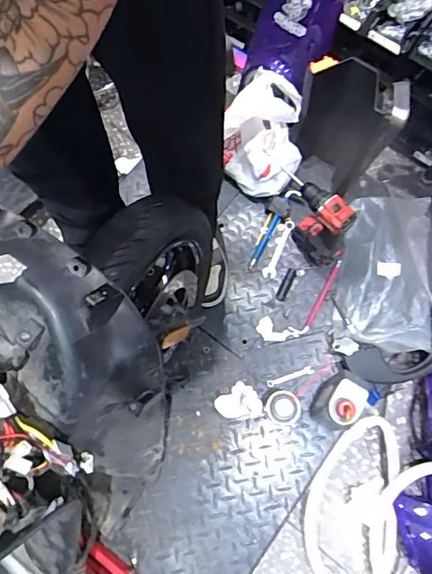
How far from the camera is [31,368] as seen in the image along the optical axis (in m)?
0.51

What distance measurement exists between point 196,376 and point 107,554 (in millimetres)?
389

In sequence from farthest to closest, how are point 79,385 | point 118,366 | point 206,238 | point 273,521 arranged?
point 273,521 > point 206,238 > point 118,366 > point 79,385

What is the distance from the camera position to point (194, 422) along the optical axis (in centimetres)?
110.9

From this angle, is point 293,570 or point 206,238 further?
point 293,570

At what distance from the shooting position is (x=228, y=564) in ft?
3.47

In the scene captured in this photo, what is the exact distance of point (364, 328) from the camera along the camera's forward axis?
123.7 cm

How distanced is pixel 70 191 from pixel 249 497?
74.9 centimetres

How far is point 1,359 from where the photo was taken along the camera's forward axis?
0.48m

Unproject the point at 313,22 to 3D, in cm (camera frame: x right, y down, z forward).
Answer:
(22.2, -60.0, 108.6)

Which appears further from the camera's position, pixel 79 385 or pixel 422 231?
pixel 422 231

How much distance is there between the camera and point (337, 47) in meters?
1.10

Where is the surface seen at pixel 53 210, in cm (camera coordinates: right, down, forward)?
(-31.6, -14.9, 96.0)

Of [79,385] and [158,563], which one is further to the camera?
[158,563]

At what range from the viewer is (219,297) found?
1153 millimetres

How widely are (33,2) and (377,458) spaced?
1.38m

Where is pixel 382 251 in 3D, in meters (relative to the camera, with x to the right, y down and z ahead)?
(0.419, -0.091, 1.234)

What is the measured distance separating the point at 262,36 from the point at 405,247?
0.63 m

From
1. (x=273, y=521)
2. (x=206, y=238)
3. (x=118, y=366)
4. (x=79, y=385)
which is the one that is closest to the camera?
(x=79, y=385)

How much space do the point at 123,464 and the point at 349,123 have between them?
78.7 cm

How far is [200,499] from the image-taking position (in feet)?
3.54

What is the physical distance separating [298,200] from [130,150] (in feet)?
1.77

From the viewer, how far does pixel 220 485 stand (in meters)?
1.09
